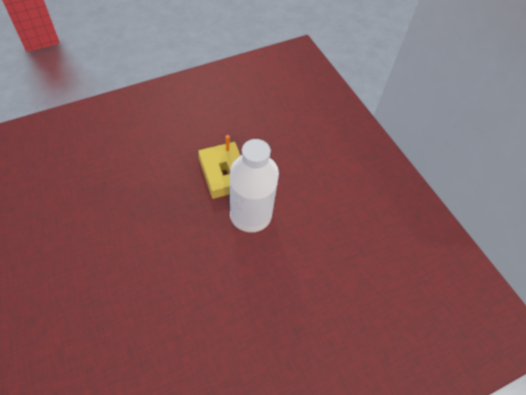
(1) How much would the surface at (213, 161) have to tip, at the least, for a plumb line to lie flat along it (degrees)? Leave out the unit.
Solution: 89
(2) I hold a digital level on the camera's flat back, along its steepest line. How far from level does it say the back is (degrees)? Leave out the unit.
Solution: 32
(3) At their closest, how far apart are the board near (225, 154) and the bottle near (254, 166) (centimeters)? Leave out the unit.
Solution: 0.9
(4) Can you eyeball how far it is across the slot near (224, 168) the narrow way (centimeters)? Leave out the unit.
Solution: 1.2
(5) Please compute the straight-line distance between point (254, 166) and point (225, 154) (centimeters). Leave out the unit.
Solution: 14.9
